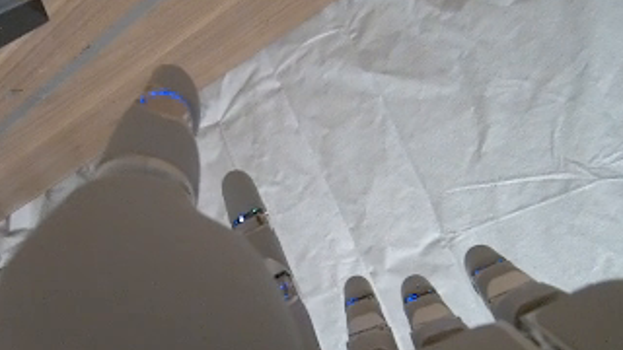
Depth of pixel column 585, row 179 from the viewer? In centimeters, please. A rough figure will do.
It's about 55 centimeters away.

Is pixel column 489, row 22 less than 31 centimeters away from where the picture was taken? Write 1 for yes and 0 for no.
0

Give me the depth of pixel column 234, row 12. In centimeters, please. A rough figure will do.
Somewhere near 51 centimeters.

Along the viewing direction, how far away is pixel column 433, row 24? In centimeters, please. A rough figure will do.
About 59 centimeters from the camera.

How far away does pixel column 411, row 129 sit from the point where this was shot? In centimeters, please. A rough figure will do.
Somewhere near 61 centimeters.

Under 38 centimeters from the camera, pixel column 557, row 191? Write 1 for yes and 0 for no.
0

If you stretched a string from pixel column 234, row 12 straight to pixel column 557, row 191, how long would it be? In centimeters, please. A rough figure will do.
42 centimeters

